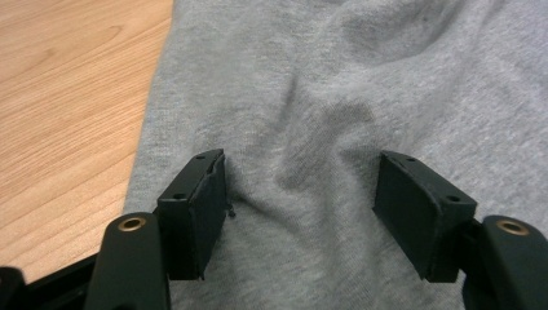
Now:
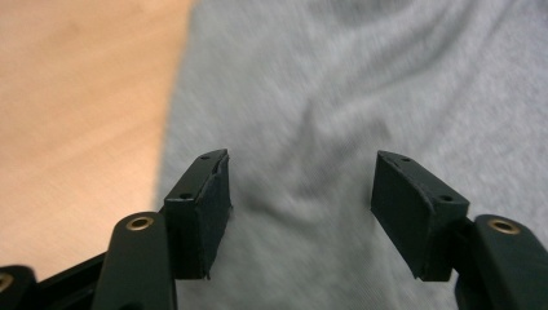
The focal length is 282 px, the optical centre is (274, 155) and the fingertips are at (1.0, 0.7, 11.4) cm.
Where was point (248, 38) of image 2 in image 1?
[227, 24]
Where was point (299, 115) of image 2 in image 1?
[281, 101]
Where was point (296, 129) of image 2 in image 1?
[278, 116]
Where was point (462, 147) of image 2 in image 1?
[469, 137]
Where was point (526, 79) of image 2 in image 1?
[541, 59]
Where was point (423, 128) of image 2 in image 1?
[421, 117]
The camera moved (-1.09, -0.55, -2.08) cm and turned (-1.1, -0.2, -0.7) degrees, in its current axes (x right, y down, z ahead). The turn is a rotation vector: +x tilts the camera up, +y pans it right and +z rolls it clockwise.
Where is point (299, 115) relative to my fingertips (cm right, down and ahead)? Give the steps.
Same point in image 1: (281, 101)
Lens distortion: small
Corrected for the turn = (281, 101) rotated by (1.1, 0.2, 0.7) degrees = (283, 95)
Shift in y = 95 - 115 = -20 px
Pixels from centre = 95 - 155 = -60 px
Depth = (focal length * move down - pixels from centre * move ahead) / shift = (282 * (-0.55) - (-60) * (-2.08)) / (-20) = (-155.1 - 124.8) / (-20) = -279.9 / (-20) = 14.0 cm
Right of the camera = (x - centre x) * depth / focal length = (299 - 274) * 14.0 / 282 = 1.2 cm
Down from the camera = (y - centre y) * depth / focal length = (115 - 155) * 14.0 / 282 = -2.0 cm
From the fingertips = (right, down, depth) - fingertips = (1.2, -2.0, 14.0) - (1.0, 0.7, 11.4) = (0.2, -2.7, 2.6) cm
If I closed now, would that point be between the fingertips? no
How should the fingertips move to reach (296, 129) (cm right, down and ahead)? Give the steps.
Same point in image 1: (278, 116)
Lens distortion: small
Corrected for the turn = (278, 116) rotated by (1.1, 0.2, 0.7) degrees = (280, 111)
Shift in y = 111 - 129 = -18 px
Pixels from centre = 111 - 155 = -44 px
Depth = (focal length * move down - pixels from centre * move ahead) / shift = (282 * (-0.55) - (-44) * (-2.08)) / (-18) = (-155.1 - 91.52) / (-18) = -246.62 / (-18) = 13.7 cm
Right of the camera = (x - centre x) * depth / focal length = (296 - 274) * 13.7 / 282 = 1.1 cm
Down from the camera = (y - centre y) * depth / focal length = (129 - 155) * 13.7 / 282 = -1.3 cm
From the fingertips = (right, down, depth) - fingertips = (1.1, -1.3, 13.7) - (1.0, 0.7, 11.4) = (0.1, -2.0, 2.3) cm
If I closed now, would that point be between the fingertips? no
